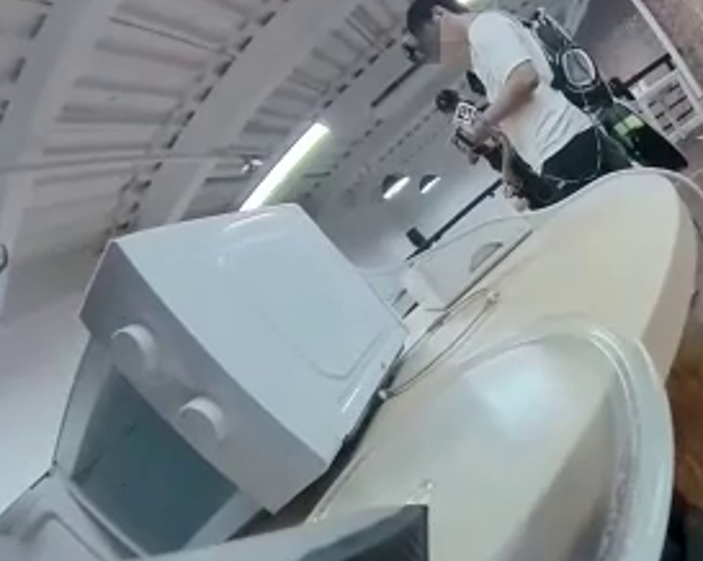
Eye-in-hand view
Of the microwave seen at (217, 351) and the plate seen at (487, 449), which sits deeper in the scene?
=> The microwave.
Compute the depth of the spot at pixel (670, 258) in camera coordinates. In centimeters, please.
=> 13.5 cm.
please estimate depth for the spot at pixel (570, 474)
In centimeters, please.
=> 9.3 cm.
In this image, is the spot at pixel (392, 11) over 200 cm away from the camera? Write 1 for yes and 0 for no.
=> 1
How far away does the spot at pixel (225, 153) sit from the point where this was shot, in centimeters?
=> 326.1 cm.
